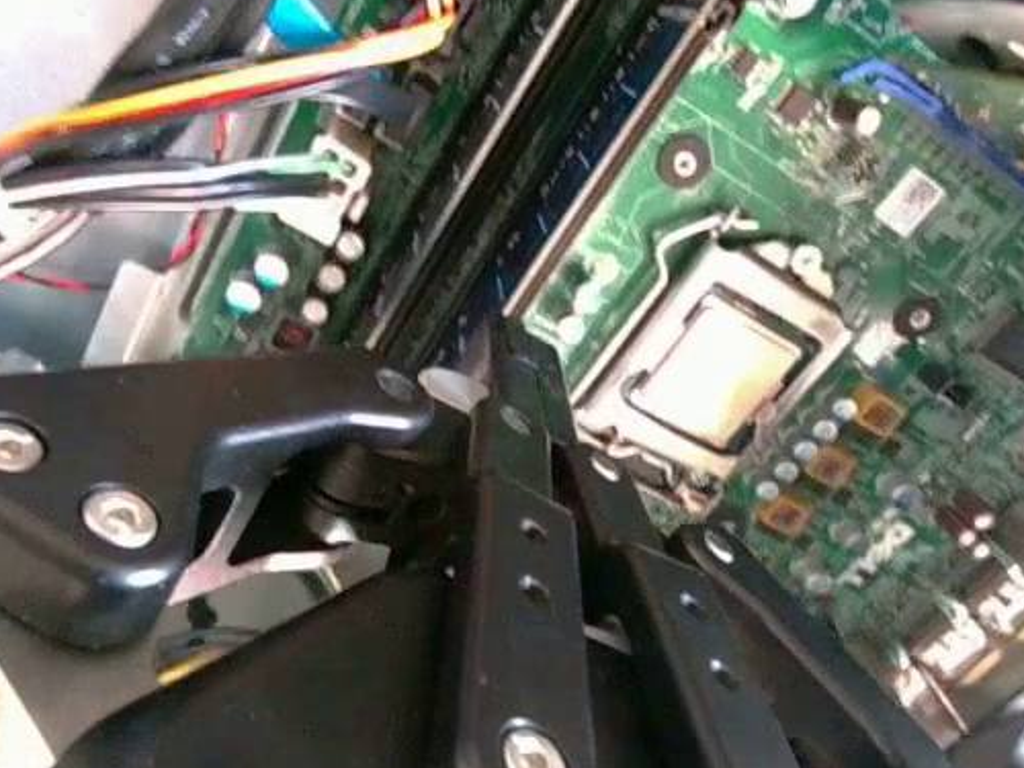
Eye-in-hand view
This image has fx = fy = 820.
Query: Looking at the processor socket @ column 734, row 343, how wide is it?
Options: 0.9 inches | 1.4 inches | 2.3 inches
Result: 2.3 inches
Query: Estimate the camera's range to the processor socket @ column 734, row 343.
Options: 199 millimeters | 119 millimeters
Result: 199 millimeters
